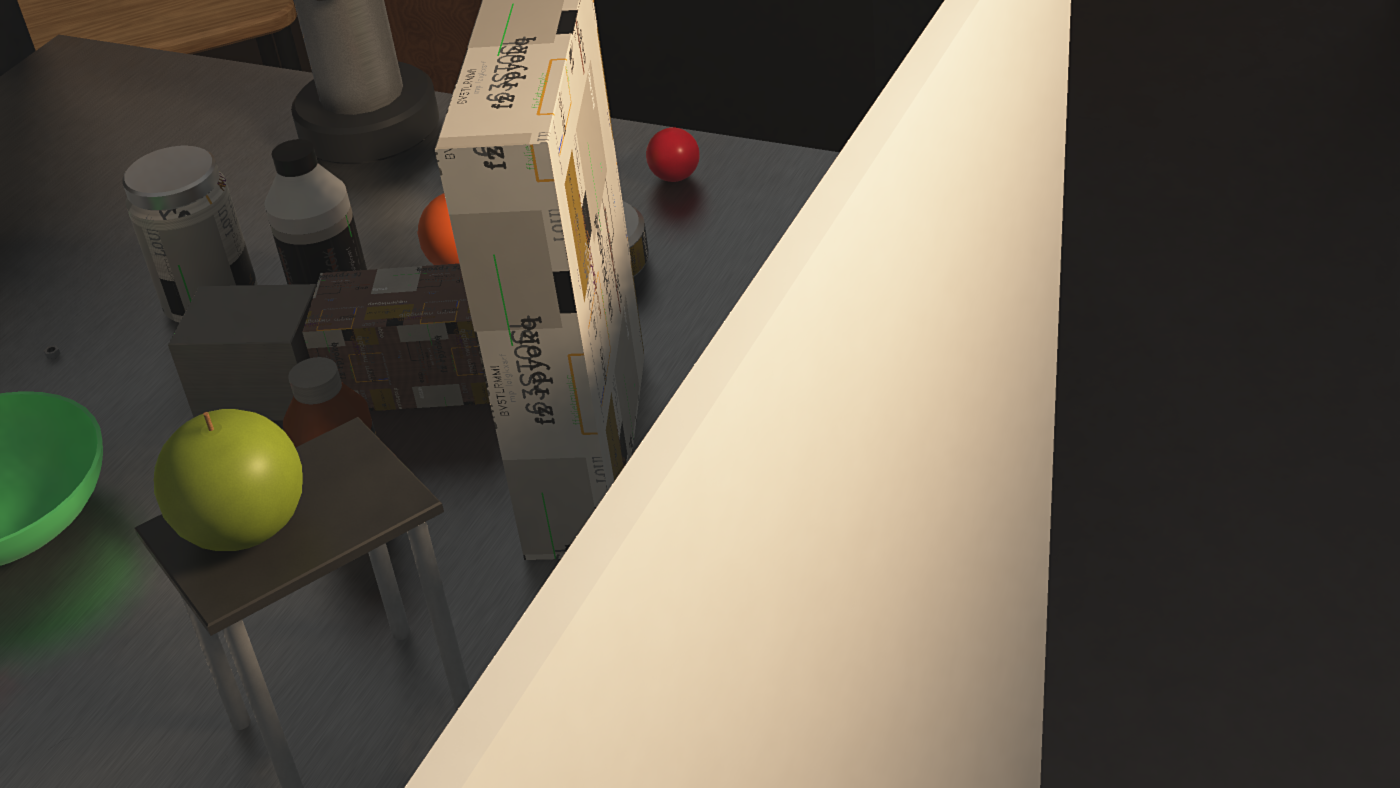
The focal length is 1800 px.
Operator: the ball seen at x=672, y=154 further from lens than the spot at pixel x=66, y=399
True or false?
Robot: True.
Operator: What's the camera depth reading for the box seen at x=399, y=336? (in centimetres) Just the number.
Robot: 121
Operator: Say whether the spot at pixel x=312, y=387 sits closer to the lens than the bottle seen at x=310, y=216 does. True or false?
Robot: True.
